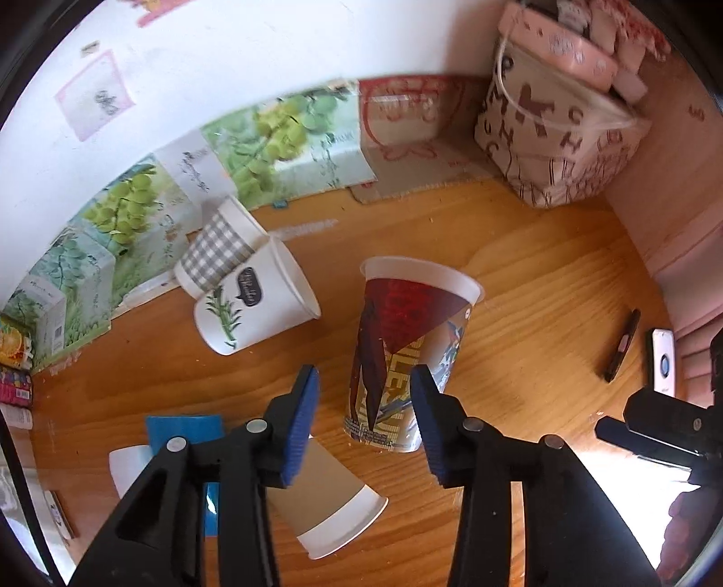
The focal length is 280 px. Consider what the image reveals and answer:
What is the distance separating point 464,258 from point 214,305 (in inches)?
8.67

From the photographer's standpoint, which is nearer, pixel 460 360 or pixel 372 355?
pixel 372 355

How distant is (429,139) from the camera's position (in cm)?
30.6

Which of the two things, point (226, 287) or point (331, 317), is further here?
point (331, 317)

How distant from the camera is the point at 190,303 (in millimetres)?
247

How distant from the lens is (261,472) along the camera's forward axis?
6.5 cm

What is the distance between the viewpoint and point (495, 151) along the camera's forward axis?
278 mm

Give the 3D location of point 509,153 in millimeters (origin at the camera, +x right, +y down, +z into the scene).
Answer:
(171, -170, 255)

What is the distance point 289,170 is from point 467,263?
22.1 cm

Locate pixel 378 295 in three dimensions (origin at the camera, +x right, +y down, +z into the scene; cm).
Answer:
(1.1, -0.3, 16.8)

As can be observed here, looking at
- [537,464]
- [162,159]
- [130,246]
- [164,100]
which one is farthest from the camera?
[130,246]

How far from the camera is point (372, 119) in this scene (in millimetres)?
262

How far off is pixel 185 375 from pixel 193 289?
0.288 feet

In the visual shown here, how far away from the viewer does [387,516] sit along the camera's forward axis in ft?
0.58

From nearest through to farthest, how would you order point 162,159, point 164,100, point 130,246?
point 164,100 < point 162,159 < point 130,246

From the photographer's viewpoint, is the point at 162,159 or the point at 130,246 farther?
the point at 130,246

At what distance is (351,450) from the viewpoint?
0.645ft

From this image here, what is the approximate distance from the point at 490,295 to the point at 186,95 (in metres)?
0.33

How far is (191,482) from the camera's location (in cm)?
5.6

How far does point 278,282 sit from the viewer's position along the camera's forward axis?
17.6cm

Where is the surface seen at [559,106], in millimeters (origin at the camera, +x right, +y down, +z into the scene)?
(176, -172, 153)

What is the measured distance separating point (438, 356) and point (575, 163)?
24.8 cm

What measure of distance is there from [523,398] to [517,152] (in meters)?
0.26
